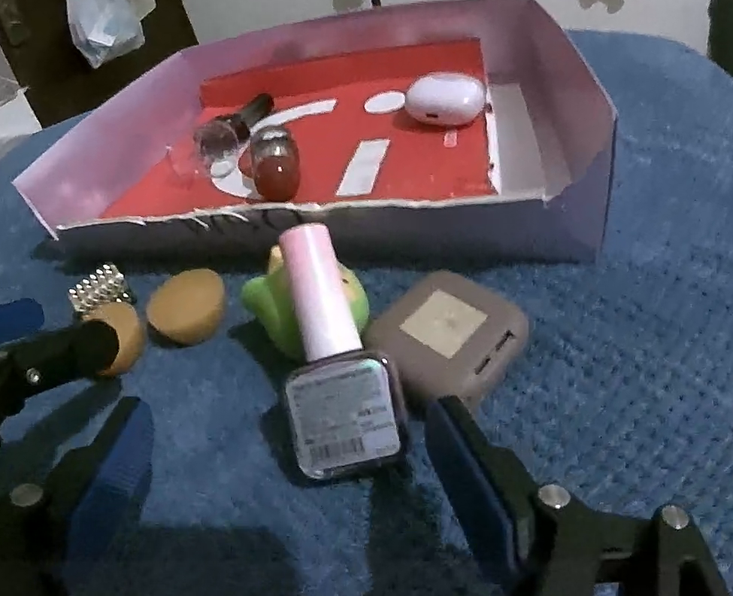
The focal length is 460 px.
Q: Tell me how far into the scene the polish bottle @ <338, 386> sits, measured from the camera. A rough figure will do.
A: 5 inches
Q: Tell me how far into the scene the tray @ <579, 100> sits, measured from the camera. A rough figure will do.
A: 8 inches
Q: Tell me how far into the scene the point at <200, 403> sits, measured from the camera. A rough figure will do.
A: 7 inches
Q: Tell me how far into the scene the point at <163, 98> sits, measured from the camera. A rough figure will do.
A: 13 inches
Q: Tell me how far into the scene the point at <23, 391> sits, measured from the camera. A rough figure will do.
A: 4 inches
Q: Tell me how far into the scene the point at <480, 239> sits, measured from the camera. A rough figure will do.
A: 7 inches
